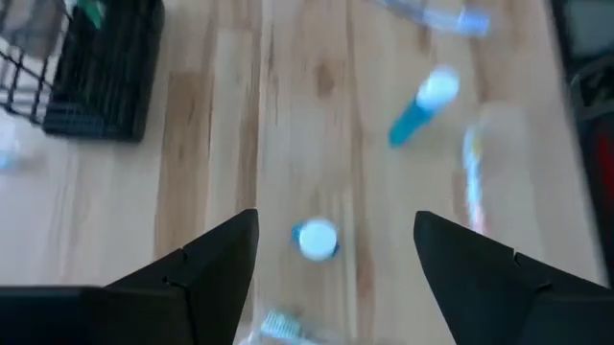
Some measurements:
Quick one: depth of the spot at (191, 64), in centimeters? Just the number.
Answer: 30.4
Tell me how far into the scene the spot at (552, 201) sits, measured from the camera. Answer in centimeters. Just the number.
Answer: 28.9
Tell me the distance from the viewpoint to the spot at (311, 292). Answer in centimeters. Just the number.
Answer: 26.1
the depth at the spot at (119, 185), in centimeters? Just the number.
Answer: 27.4
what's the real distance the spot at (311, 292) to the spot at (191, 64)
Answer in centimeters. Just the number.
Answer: 24.3
